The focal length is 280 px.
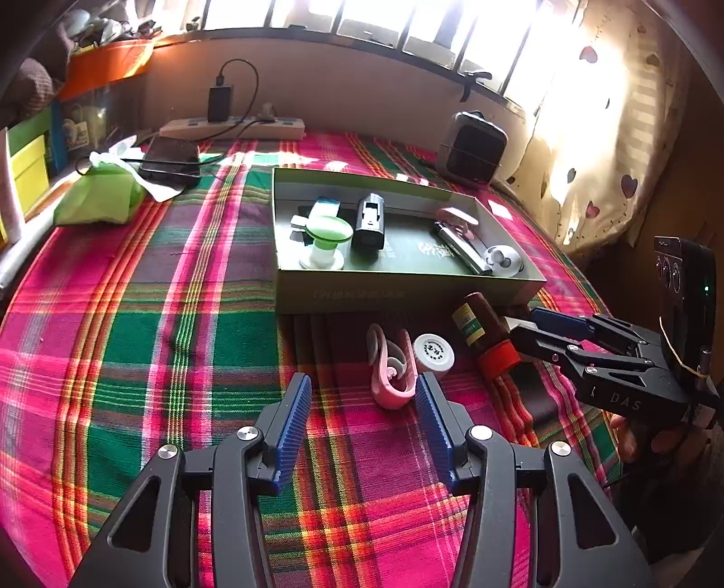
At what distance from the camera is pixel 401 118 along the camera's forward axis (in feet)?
1.69

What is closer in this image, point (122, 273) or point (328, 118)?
point (122, 273)

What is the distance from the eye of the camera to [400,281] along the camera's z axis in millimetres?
170

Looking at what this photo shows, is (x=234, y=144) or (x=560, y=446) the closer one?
(x=560, y=446)

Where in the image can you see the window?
(407, 17)

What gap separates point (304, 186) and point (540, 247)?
379 mm

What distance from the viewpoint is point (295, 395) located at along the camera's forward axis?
3.89 inches

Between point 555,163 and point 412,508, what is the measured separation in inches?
29.93

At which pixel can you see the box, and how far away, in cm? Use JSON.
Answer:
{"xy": [407, 294], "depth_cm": 18.3}

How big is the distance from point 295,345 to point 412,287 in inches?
3.20

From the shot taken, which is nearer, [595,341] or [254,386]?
[254,386]

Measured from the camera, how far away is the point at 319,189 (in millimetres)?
256

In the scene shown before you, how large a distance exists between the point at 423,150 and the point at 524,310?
49.4cm

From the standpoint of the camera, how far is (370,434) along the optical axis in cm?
13.4

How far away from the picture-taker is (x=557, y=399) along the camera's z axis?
179mm

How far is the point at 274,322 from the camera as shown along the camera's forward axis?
16.3 cm

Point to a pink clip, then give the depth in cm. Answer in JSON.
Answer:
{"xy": [391, 367], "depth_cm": 14.5}

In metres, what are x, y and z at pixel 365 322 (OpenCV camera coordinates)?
(0.003, 0.010, 0.182)

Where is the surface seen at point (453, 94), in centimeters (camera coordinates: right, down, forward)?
(21.2, -48.8, 47.6)

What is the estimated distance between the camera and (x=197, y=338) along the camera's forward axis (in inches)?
5.56
